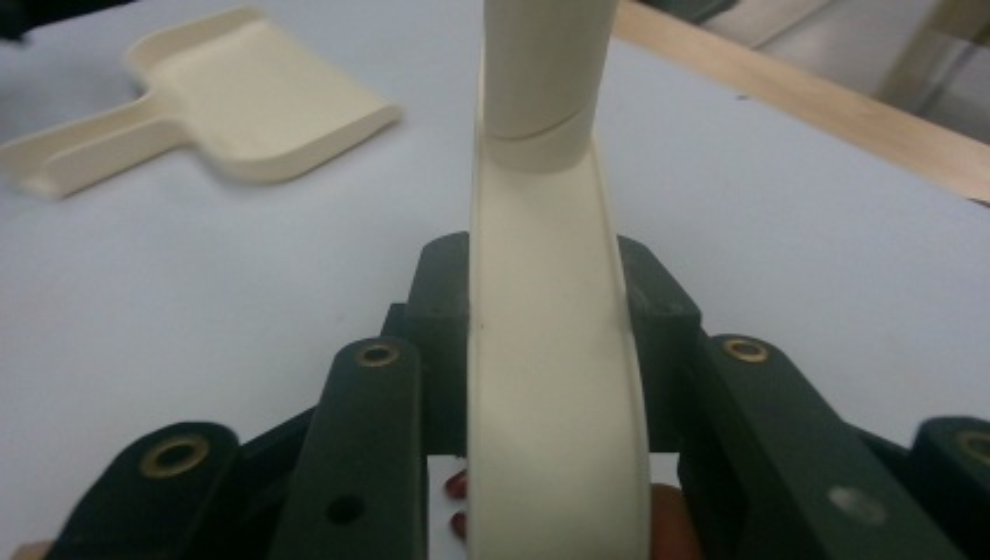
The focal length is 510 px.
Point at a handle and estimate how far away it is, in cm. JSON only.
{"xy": [73, 155], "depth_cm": 25.4}
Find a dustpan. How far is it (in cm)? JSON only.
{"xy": [246, 99], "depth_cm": 31.8}
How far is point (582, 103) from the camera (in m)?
0.095
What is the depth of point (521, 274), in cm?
8.7
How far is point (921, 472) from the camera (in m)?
0.060
